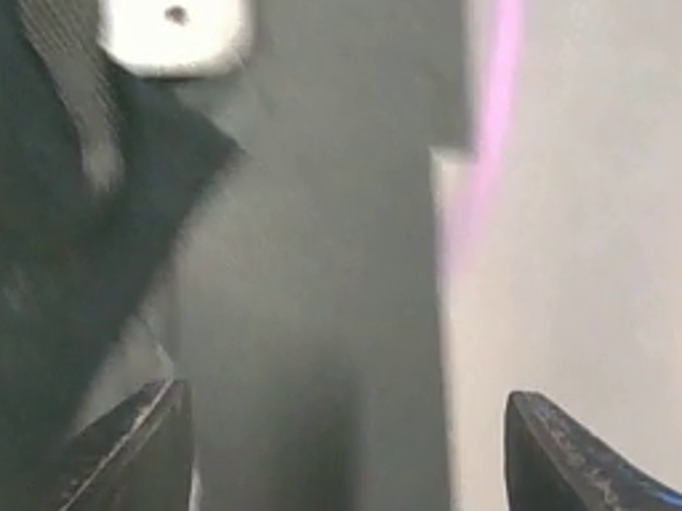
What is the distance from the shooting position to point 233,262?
19.7 centimetres

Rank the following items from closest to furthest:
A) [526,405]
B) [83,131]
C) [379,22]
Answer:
[526,405]
[83,131]
[379,22]

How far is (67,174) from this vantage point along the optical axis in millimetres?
187

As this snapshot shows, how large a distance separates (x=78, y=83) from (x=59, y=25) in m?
0.011

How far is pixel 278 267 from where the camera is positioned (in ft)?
0.655

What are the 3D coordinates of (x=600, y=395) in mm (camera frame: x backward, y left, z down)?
(-220, -55, 30)

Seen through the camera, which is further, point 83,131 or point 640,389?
point 640,389

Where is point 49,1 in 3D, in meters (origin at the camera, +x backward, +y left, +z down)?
(-0.185, 0.051, -0.045)

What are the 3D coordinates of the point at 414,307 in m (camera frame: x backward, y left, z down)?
(-0.208, -0.015, 0.010)

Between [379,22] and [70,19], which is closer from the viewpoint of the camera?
[70,19]

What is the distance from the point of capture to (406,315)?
8.15 inches

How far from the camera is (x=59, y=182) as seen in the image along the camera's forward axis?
0.619 ft

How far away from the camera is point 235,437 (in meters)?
0.197

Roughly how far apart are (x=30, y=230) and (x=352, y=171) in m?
0.061

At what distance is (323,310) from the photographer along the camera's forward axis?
0.202 meters

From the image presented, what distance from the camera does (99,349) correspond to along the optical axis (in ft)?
0.623

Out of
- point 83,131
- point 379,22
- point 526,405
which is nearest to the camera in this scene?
point 526,405

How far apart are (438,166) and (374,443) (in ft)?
0.185

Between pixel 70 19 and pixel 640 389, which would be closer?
pixel 70 19

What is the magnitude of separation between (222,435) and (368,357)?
1.26 inches

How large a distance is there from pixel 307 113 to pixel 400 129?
19 millimetres

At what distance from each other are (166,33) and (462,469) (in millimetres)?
102

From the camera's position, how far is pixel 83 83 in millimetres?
185
